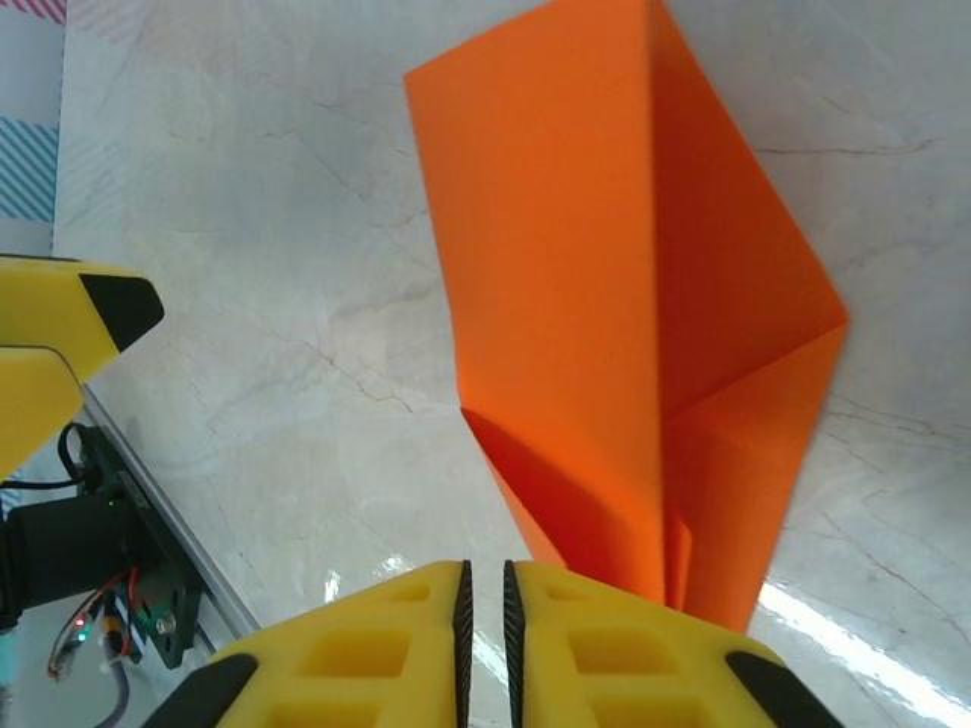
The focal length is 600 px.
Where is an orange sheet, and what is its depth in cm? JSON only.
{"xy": [648, 317], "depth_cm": 14.7}
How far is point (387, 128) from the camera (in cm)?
21.8
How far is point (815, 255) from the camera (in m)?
0.127
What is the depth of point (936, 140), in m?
0.112
